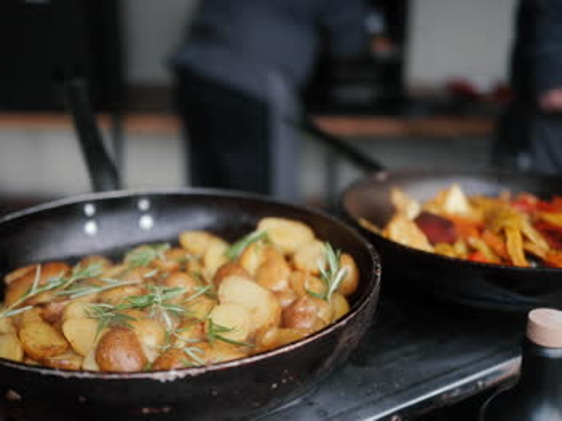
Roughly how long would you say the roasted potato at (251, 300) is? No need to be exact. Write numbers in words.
five centimetres
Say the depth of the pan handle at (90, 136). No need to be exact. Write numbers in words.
eighty centimetres
